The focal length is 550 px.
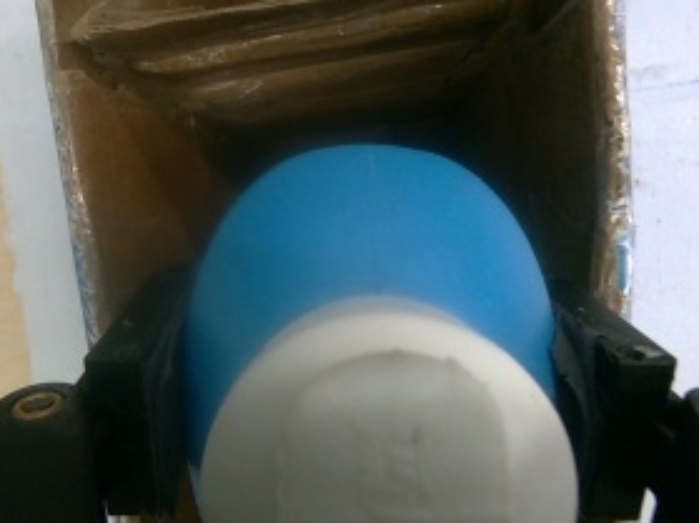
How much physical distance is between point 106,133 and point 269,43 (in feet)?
0.151

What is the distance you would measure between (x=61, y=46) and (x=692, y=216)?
0.270m

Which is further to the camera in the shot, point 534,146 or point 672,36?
point 672,36

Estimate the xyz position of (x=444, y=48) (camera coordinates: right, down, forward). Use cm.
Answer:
(2.5, -5.8, 15.0)

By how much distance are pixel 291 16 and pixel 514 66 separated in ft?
0.187

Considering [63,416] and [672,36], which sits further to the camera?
[672,36]

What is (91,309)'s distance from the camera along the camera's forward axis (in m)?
0.106

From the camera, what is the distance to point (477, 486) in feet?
0.177

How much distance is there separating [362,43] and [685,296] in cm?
21.1

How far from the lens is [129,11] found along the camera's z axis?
0.406ft

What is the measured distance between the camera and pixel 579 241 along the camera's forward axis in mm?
88

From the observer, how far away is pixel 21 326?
0.294 metres

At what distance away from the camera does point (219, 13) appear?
0.106 metres

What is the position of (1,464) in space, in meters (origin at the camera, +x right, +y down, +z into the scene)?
(-0.038, 0.022, 0.055)

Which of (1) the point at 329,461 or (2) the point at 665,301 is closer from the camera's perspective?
(1) the point at 329,461

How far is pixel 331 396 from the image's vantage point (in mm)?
55

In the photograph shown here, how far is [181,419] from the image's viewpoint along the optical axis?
0.080m
